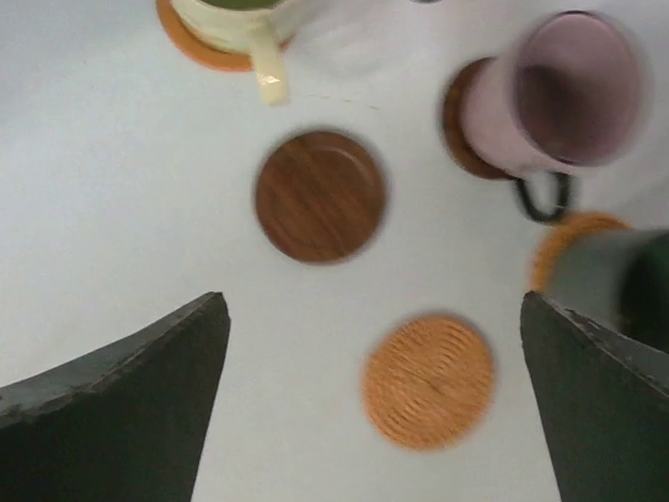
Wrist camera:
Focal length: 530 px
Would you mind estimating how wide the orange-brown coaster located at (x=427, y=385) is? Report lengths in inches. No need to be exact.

4

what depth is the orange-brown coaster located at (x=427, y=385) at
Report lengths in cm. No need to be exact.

39

